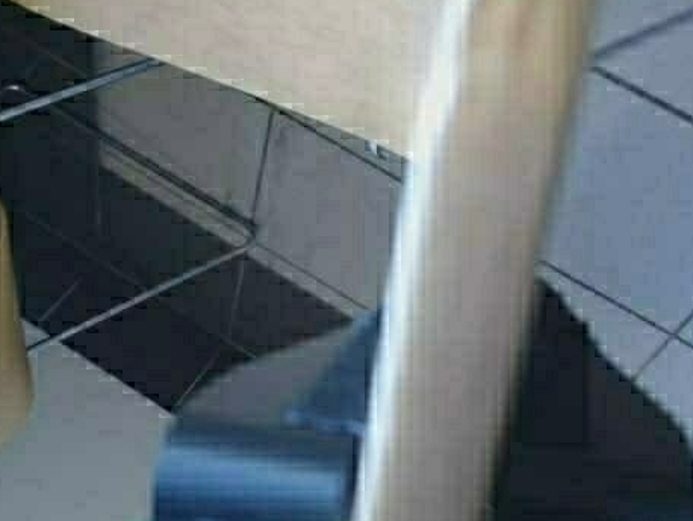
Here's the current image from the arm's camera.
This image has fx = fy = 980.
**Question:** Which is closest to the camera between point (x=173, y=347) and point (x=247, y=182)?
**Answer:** point (x=247, y=182)

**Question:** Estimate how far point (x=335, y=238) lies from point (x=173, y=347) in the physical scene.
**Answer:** 1.5 ft

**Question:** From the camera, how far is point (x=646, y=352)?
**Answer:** 3.7 ft

